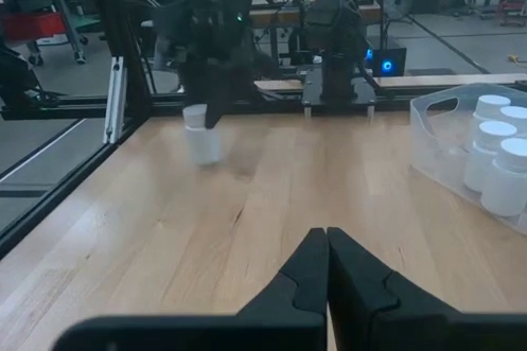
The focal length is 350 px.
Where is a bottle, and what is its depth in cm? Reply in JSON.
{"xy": [509, 183], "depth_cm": 33.5}
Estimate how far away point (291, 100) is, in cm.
60.1
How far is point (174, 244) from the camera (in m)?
0.347
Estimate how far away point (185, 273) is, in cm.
31.4
